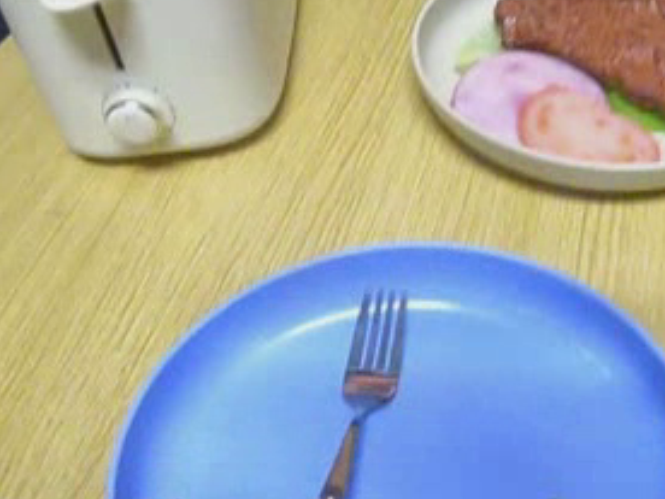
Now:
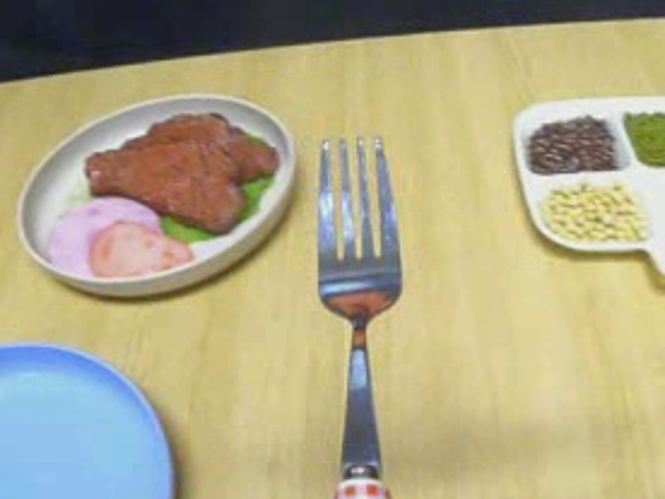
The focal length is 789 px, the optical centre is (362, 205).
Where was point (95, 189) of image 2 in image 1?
[509, 40]
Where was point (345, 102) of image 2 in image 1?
out of view
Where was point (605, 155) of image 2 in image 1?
out of view
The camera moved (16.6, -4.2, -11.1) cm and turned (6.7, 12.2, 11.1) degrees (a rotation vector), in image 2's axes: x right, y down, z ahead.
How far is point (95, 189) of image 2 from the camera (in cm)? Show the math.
In image 1: (509, 40)
Lens distortion: too large to triangulate
Depth ≈ 54.0 cm
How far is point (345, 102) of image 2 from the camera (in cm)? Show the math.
In image 1: out of view, so can't triangulate
Depth ≈ 61.8 cm
